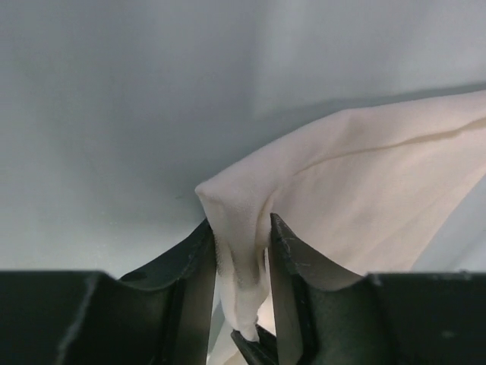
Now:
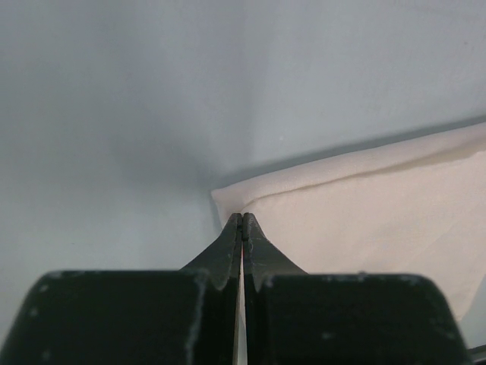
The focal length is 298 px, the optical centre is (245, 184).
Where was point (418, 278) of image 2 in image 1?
on the gripper
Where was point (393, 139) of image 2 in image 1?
[390, 99]
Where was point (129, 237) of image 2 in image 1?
[36, 209]
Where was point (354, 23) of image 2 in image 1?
out of view
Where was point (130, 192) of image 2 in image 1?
[35, 139]
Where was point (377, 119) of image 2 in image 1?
[381, 70]
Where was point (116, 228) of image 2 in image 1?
[12, 196]
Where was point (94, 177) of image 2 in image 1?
out of view
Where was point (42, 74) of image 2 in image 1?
out of view
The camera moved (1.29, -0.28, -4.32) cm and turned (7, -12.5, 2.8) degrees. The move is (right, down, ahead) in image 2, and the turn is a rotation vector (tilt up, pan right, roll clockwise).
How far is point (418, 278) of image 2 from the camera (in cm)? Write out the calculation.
Match in image 1: it moves with the camera, so can't triangulate
Estimated depth ≈ 3.5 cm
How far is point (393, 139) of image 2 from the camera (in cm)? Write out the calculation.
Match in image 1: (390, 99)
Lens distortion: small
With the camera's turn undone = (390, 99) rotated by (-7, 12.5, -2.8) degrees = (471, 119)
Parallax in x = 471 - 393 = 78 px
Pixels from centre = 471 - 245 = 226 px
Depth = (focal length × move right - pixels from centre × move ahead) / parallax = (298 × 1.29 - 226 × (-4.32)) / 78 = (384.42 - (-976.32)) / 78 = 1360.74 / 78 = 17.4 cm
